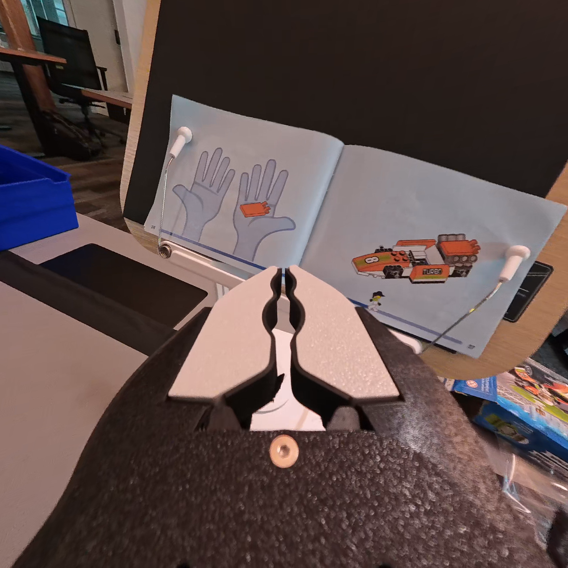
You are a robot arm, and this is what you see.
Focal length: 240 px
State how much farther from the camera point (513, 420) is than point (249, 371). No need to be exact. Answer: 21 cm
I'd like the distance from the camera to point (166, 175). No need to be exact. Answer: 19 cm
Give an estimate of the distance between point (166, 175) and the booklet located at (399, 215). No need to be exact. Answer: 18 cm
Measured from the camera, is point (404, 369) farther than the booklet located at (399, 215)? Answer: no
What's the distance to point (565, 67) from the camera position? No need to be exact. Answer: 13 cm
